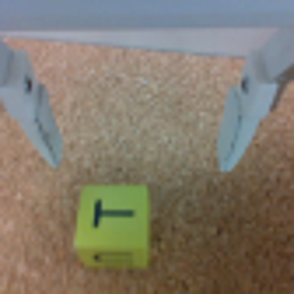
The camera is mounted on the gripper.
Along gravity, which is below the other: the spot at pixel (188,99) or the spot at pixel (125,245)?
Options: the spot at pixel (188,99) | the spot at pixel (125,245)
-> the spot at pixel (188,99)
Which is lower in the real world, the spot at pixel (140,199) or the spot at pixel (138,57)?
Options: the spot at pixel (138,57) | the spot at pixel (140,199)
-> the spot at pixel (138,57)
